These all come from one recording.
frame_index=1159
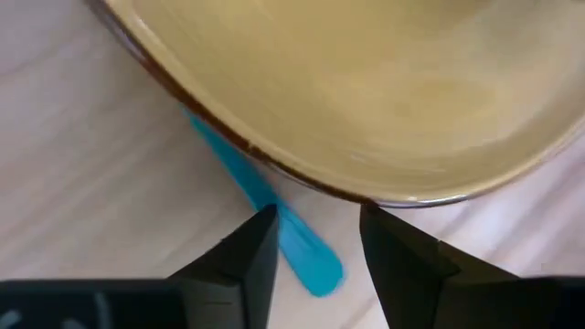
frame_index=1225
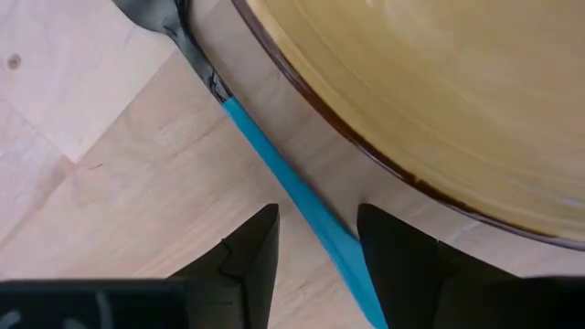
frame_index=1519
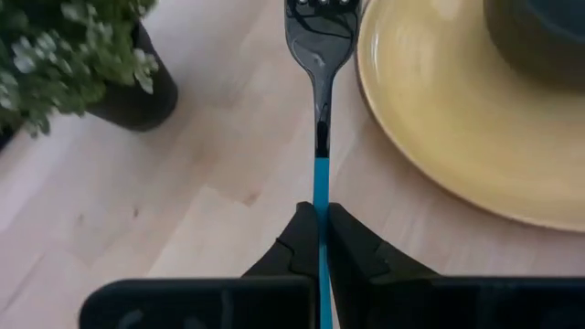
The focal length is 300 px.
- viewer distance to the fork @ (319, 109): 0.10 meters
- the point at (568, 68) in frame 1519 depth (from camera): 0.16 meters
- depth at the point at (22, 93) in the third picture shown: 0.13 meters
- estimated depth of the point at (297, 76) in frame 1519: 0.26 meters
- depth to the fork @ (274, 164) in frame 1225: 0.10 meters
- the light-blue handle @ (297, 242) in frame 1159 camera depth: 0.12 meters
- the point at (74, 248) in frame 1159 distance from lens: 0.08 meters
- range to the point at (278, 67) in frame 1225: 0.09 meters
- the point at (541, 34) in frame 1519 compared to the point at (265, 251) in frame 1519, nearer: the point at (541, 34) in frame 1519
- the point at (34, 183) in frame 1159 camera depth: 0.08 meters
